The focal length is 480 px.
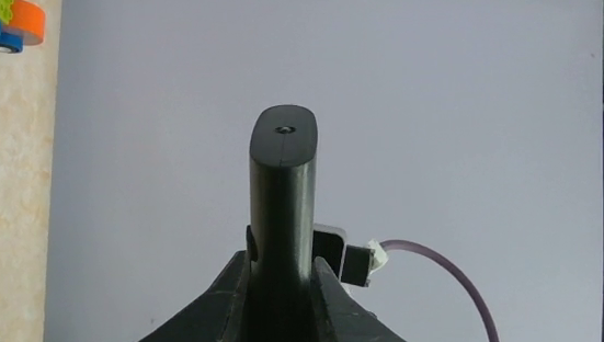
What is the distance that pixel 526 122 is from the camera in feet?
2.854

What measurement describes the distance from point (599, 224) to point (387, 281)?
40.1 centimetres

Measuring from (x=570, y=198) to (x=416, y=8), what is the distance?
0.438m

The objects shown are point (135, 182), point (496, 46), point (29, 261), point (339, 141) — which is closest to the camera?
point (29, 261)

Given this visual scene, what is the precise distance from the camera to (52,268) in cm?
74.4

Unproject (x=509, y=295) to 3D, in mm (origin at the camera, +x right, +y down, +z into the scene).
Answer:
(364, 220, 836)

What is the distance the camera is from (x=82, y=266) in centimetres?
75.0

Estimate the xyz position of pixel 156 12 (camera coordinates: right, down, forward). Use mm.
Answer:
(-246, -265, 804)

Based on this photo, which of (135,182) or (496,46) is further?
(496,46)

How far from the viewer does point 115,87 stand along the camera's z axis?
2.571 ft

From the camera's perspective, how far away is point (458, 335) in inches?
32.36

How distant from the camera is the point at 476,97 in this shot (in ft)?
2.830

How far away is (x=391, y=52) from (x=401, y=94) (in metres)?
0.077

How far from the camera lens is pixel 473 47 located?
34.26 inches

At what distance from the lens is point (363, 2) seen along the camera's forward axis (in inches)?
33.53

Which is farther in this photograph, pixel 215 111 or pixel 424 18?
pixel 424 18

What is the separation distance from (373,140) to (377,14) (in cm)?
22.1

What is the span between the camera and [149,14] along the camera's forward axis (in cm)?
80.2

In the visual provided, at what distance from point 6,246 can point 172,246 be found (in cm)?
26.0

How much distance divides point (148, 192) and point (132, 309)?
19.6 cm

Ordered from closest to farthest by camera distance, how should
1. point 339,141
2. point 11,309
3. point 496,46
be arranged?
point 11,309 < point 339,141 < point 496,46

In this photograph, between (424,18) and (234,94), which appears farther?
(424,18)

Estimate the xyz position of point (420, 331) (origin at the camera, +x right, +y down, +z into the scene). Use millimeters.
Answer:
(205, 280, 816)
